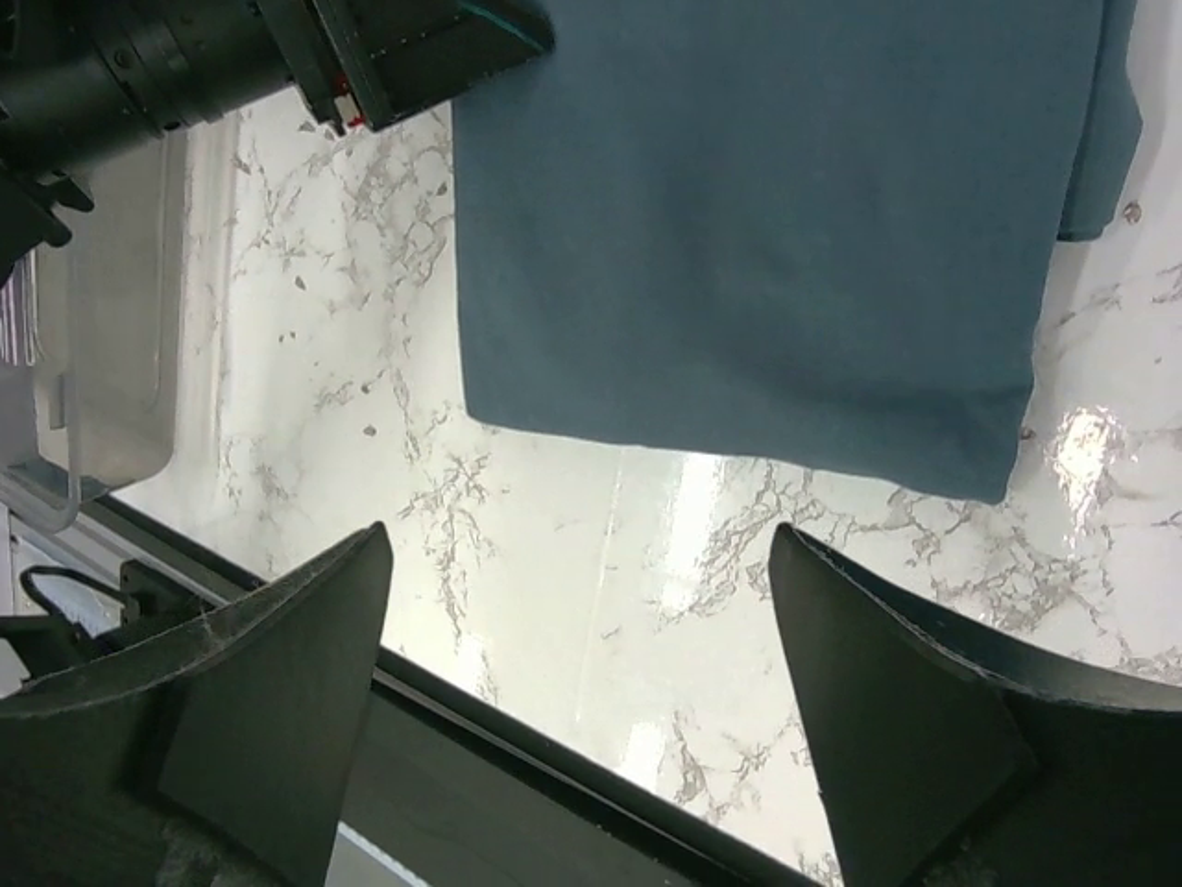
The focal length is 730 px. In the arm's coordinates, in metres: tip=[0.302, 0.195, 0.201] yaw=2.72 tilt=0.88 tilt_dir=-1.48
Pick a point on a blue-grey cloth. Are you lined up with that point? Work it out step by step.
Blue-grey cloth: pixel (761, 222)
Going straight down, the gripper lands at: (790, 448)
Offset right in the picture ≈ -0.011 m
Offset up in the picture ≈ 0.089 m
Picture right, in the arm's axes = (cos(yaw), sin(yaw)) = (cos(2.72), sin(2.72)) = (-0.912, 0.409)
Picture up, in the arm's axes = (-sin(yaw), cos(yaw)) = (-0.409, -0.912)
Move = offset right · picture right + offset up · picture up = -0.011 · (-0.912, 0.409) + 0.089 · (-0.409, -0.912) = (-0.026, -0.086) m
Goal = tip + move = (0.302, 0.195) + (-0.026, -0.086) = (0.276, 0.109) m
Length of the move = √((-0.026)² + (-0.086)²) = 0.090 m
Lined up (within 0.02 m)? 0.090 ≥ 0.02, so no
